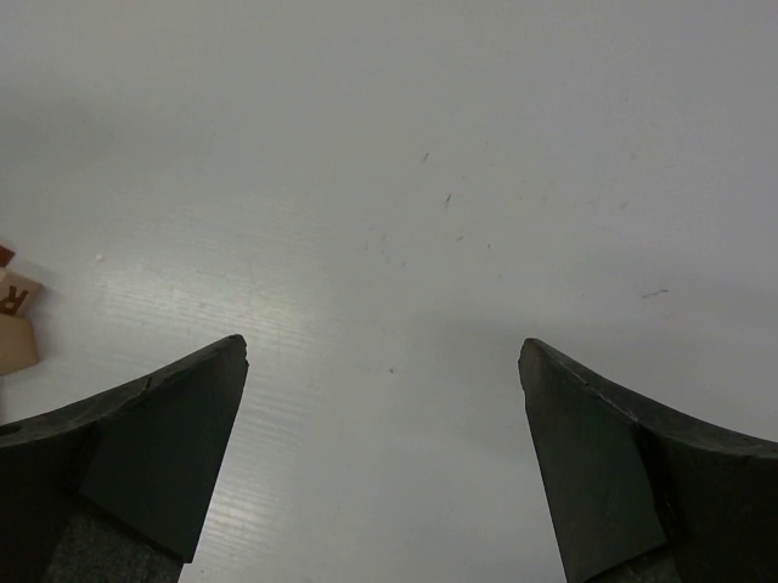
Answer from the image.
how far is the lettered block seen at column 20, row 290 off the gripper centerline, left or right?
Left: 0.24 m
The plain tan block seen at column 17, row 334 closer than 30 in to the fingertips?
Yes
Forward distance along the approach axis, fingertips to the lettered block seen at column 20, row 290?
0.11 m
